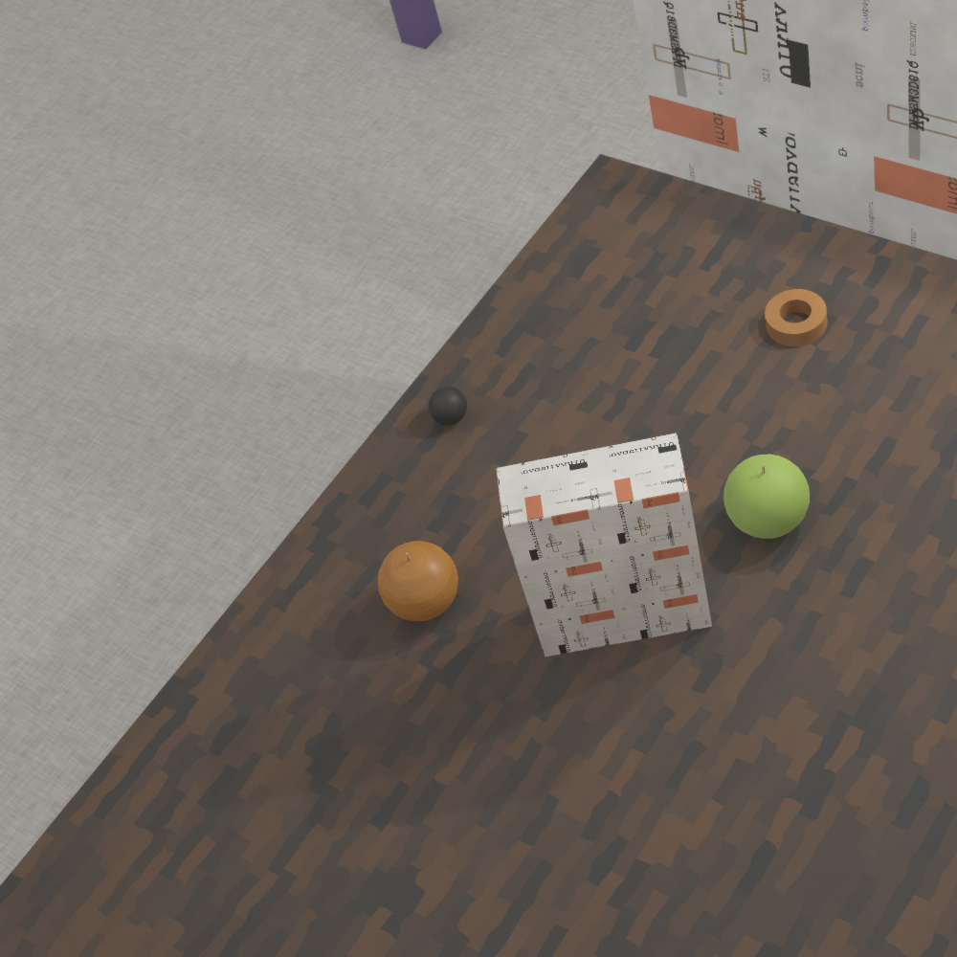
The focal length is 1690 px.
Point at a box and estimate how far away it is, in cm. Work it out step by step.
Location: (605, 545)
Edges: (515, 564), (695, 529)
Size in the image = √((695 − 515)² + (564 − 529)²) = 183 px
Actual size ≈ 15.4 cm
Depth = focal length × actual size ÷ size in the image = 1690 × 15.4 ÷ 183 = 142.2 cm
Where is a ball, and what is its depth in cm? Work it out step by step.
Location: (447, 406)
Edges: (428, 405), (466, 405)
Size in the image = 466 − 428 = 38 px
Actual size ≈ 3.9 cm
Depth = focal length × actual size ÷ size in the image = 1690 × 3.9 ÷ 38 = 173.4 cm
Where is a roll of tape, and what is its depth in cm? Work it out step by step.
Location: (795, 329)
Edges: (766, 317), (826, 317)
Size in the image = 826 − 766 = 60 px
Actual size ≈ 6.0 cm
Depth = focal length × actual size ÷ size in the image = 1690 × 6.0 ÷ 60 = 169.0 cm
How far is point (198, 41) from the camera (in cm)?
340.8
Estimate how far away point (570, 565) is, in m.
1.438
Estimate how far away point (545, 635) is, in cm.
151.9
